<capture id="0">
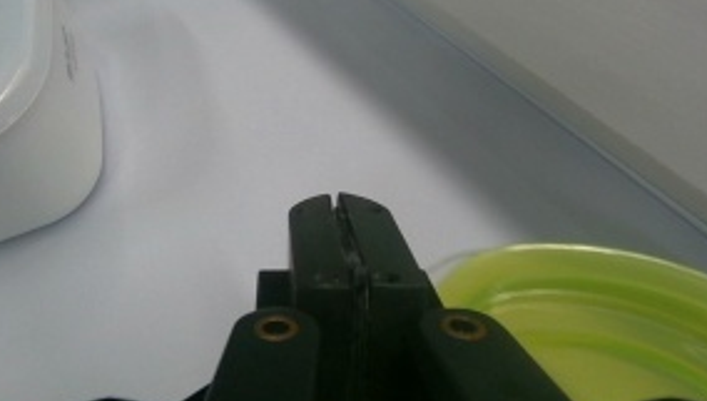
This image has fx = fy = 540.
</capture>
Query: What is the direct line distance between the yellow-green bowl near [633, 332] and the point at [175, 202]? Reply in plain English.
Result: The distance separating the yellow-green bowl near [633, 332] and the point at [175, 202] is roughly 0.150 meters.
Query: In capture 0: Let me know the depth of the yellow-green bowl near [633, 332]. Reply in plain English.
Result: The camera is separated from the yellow-green bowl near [633, 332] by 0.152 meters.
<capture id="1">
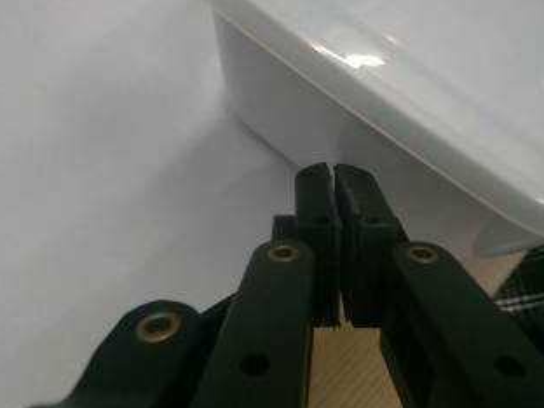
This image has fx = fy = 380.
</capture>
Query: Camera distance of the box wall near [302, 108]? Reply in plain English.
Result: The box wall near [302, 108] is at a depth of 0.142 meters.
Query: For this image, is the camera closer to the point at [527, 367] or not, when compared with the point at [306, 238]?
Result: yes
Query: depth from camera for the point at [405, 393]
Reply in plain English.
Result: The camera depth at the point at [405, 393] is 0.070 meters.
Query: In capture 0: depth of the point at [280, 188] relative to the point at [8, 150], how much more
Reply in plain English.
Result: The point at [280, 188] sits deeper in the scene than the point at [8, 150], by 0.045 meters.
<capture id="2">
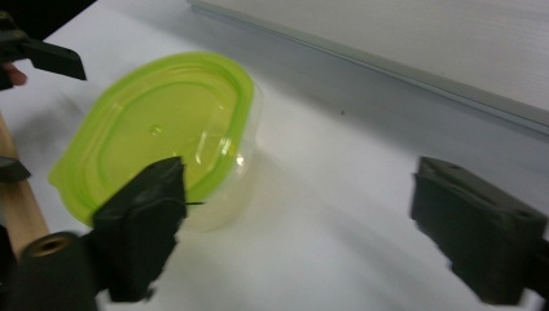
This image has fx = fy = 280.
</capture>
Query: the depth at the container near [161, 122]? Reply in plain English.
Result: Along the camera's viewing axis, the container near [161, 122] is 0.169 meters out.
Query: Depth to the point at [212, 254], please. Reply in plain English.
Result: From the viewpoint of this photo, the point at [212, 254] is 0.165 meters away.
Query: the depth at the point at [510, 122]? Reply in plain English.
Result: The camera is separated from the point at [510, 122] by 0.154 meters.
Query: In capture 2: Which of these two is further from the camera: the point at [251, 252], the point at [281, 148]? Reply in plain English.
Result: Between the point at [251, 252] and the point at [281, 148], the more distant from the lens is the point at [281, 148].
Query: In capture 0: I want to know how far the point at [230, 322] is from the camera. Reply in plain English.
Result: The point at [230, 322] has a depth from the camera of 0.172 meters.
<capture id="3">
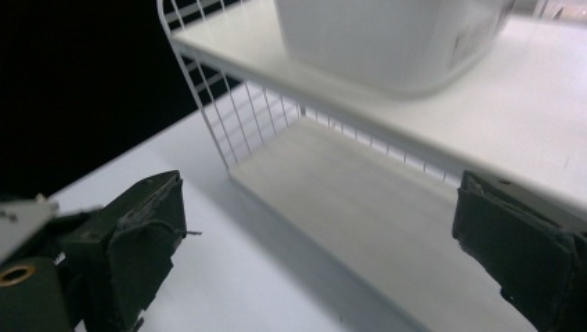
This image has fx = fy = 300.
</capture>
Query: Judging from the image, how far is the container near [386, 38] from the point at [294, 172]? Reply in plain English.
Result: The point at [294, 172] lies at a distance from the container near [386, 38] of about 0.268 meters.
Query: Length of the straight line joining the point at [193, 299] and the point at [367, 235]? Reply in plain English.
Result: Going straight from the point at [193, 299] to the point at [367, 235] covers 0.194 meters.
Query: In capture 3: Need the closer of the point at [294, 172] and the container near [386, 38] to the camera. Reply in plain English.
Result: For the point at [294, 172] versus the container near [386, 38], closer to the camera is the container near [386, 38].
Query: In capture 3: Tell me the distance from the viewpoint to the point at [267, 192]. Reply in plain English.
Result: The distance from the camera to the point at [267, 192] is 0.377 meters.
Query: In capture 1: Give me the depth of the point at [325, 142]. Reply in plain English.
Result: Along the camera's viewing axis, the point at [325, 142] is 0.150 meters out.
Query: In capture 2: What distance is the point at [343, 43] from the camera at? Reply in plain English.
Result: From where the picture was taken, the point at [343, 43] is about 0.198 meters away.
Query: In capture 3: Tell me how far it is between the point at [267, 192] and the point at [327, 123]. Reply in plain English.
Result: The estimated distance from the point at [327, 123] to the point at [267, 192] is 0.156 meters.
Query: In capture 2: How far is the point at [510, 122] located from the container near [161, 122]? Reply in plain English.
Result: Going straight from the point at [510, 122] to the container near [161, 122] covers 0.199 meters.
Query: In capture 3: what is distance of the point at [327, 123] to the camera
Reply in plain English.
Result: The point at [327, 123] is at a depth of 0.464 meters.
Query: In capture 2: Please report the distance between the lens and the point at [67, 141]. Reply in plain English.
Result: The point at [67, 141] lies at roughly 0.257 meters from the camera.
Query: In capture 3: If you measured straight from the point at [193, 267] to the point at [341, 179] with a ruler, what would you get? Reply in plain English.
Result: The direct distance between the point at [193, 267] and the point at [341, 179] works out to 0.202 meters.
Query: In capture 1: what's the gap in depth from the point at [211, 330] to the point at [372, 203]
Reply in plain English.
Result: The depth of the point at [372, 203] minus the depth of the point at [211, 330] comes out to 0.025 meters.
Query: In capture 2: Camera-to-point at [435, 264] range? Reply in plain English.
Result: The point at [435, 264] appears at a camera distance of 0.132 meters.
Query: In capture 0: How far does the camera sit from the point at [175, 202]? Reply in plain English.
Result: Looking through the camera, the point at [175, 202] is about 0.196 meters away.
